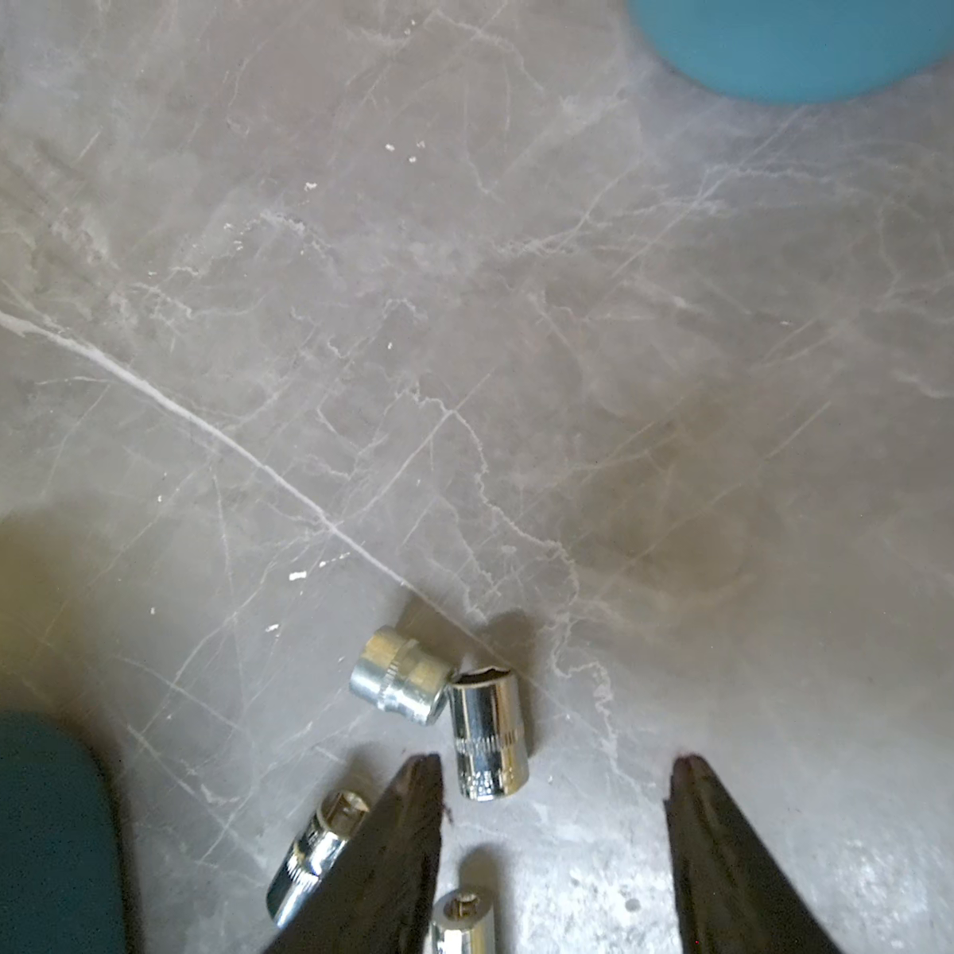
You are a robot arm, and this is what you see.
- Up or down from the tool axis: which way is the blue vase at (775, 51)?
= up
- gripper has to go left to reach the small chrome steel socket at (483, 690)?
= Yes
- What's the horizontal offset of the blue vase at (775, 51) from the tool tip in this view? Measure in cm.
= right 5
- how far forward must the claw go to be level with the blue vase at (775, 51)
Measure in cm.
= 8
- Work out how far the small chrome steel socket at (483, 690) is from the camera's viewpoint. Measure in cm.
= 13
